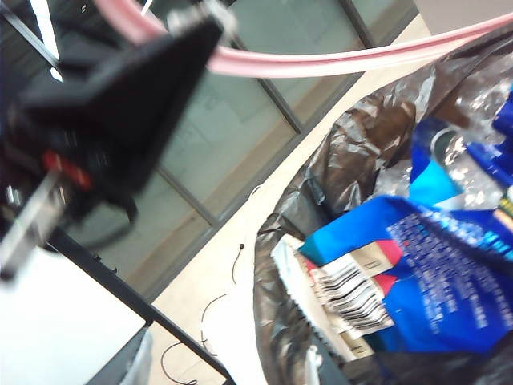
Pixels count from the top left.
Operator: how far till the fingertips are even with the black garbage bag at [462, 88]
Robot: 5.6 in in the pointing direction.
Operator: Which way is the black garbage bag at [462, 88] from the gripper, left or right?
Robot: Right!
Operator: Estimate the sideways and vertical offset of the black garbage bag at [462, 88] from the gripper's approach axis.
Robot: Move 4.6 in to the right and 0.9 in up.
